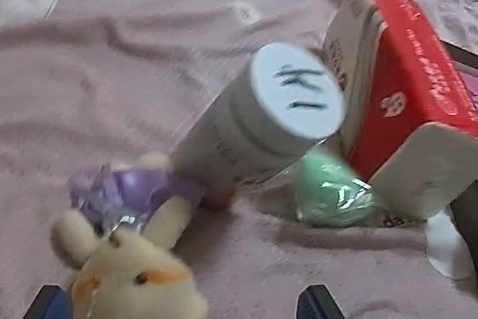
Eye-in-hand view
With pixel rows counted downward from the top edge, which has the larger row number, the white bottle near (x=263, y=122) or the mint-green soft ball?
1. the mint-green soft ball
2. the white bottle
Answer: 1. the mint-green soft ball
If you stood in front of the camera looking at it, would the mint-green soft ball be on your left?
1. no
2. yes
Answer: 2. yes
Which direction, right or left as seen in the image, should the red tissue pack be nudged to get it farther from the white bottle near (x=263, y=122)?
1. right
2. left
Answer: 1. right
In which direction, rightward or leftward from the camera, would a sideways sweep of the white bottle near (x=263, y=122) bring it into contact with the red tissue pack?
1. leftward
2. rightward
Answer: 2. rightward
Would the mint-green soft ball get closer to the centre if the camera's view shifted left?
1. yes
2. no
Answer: 2. no
